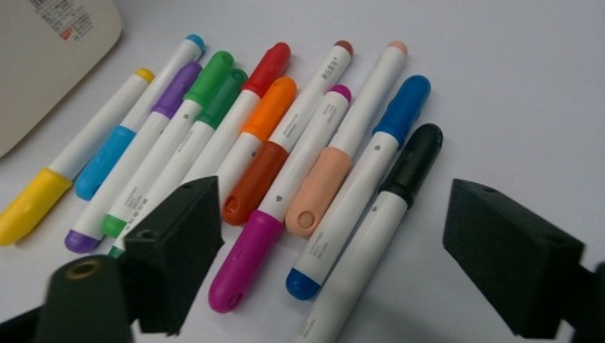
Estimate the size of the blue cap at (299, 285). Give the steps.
Real span ≈ 1.4 cm
Endpoints: (287, 278), (314, 294)
Span in pixels = √((314 − 287)² + (294 − 278)²) = 31 px
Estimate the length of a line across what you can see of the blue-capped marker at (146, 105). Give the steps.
Real span ≈ 13.5 cm
Endpoints: (78, 194), (199, 37)
Span in pixels = √((199 − 78)² + (194 − 37)²) = 198 px
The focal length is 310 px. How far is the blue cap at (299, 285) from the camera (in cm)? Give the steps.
Distance from the camera = focal length × real span ÷ span in pixels = 310 × 1.4 ÷ 31 = 14.0 cm
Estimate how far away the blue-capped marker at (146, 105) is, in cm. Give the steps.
Distance from the camera = focal length × real span ÷ span in pixels = 310 × 13.5 ÷ 198 = 21.1 cm
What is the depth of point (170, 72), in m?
0.215
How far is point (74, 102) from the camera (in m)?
0.231
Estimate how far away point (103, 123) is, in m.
0.200
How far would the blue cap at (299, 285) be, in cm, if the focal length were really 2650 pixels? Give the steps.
Distance from the camera = focal length × real span ÷ span in pixels = 2650 × 1.4 ÷ 31 = 119.7 cm
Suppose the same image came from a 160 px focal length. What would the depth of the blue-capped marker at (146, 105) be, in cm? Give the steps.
Distance from the camera = focal length × real span ÷ span in pixels = 160 × 13.5 ÷ 198 = 10.9 cm
